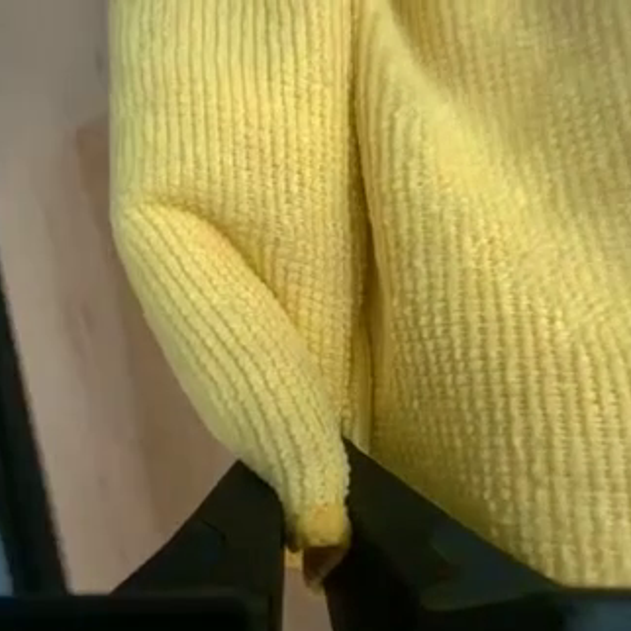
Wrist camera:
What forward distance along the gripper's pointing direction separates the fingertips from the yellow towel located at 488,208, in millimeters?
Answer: About 13 mm
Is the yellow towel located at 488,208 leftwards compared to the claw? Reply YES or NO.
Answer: NO
